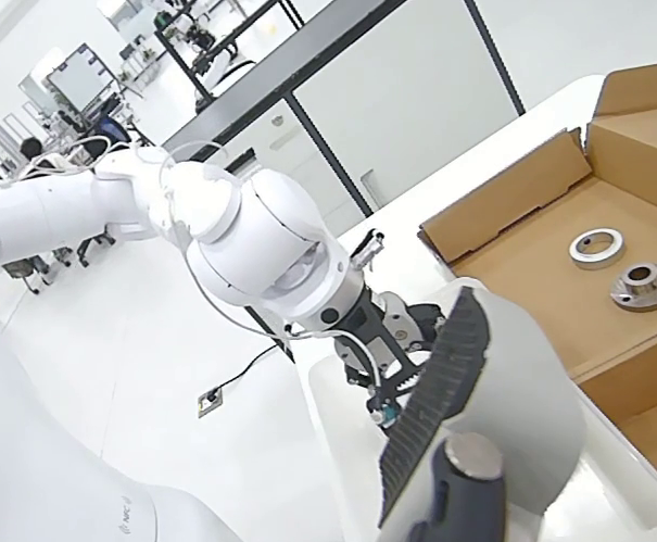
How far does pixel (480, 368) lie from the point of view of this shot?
0.09 meters.
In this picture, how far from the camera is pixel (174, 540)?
0.46 meters.
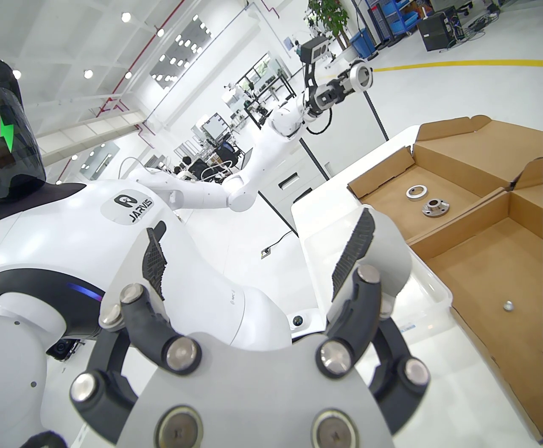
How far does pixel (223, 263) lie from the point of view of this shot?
2.84 meters.
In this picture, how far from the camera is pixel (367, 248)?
0.08 meters.
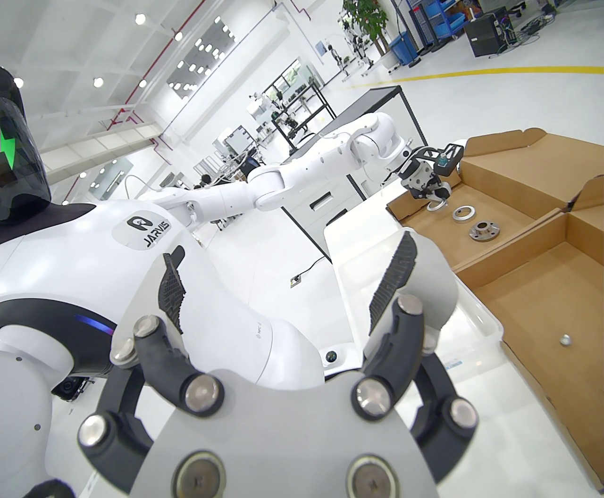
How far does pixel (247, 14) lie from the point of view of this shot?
4.50 meters.
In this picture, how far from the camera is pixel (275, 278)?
2.67 meters.
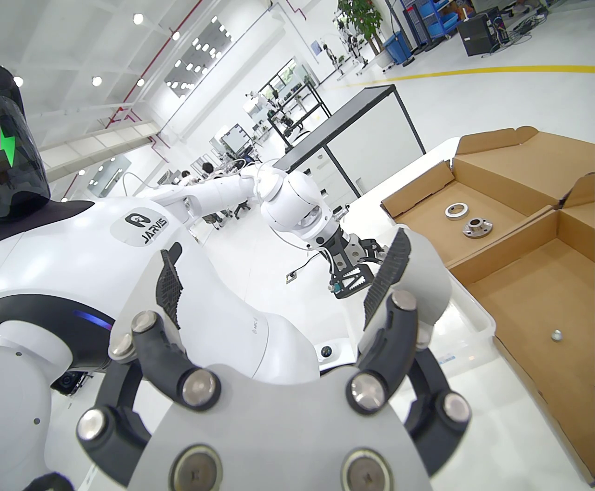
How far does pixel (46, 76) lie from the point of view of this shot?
3.22 meters.
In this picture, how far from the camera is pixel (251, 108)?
5.12 meters.
